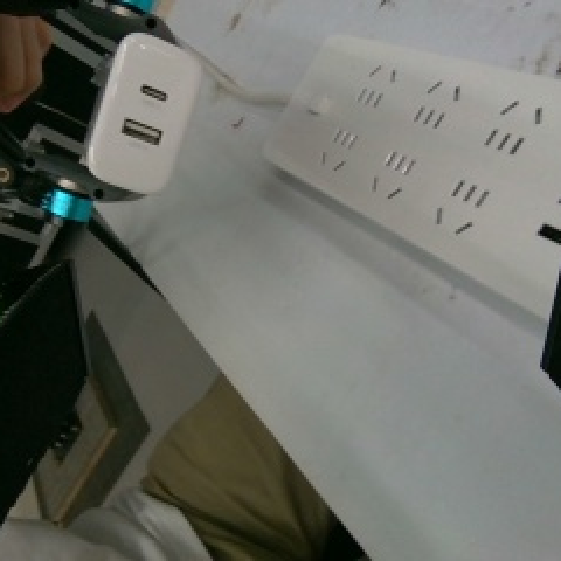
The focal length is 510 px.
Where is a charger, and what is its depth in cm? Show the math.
Position in the image: (141, 115)
Edges: (118, 186), (166, 42)
Apparent span = √((166 − 118)² + (186 − 42)²) = 152 px
Physical span ≈ 4.7 cm
Distance = focal length × physical span ÷ apparent span = 510 × 4.7 ÷ 152 = 15.8 cm
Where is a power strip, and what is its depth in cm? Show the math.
Position in the image: (517, 169)
Edges: (476, 276), (519, 73)
Apparent span = √((519 − 476)² + (276 − 73)²) = 208 px
Physical span ≈ 9.1 cm
Distance = focal length × physical span ÷ apparent span = 510 × 9.1 ÷ 208 = 22.3 cm
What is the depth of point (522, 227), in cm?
19.8
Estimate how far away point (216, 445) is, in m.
0.500
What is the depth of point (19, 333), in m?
0.077
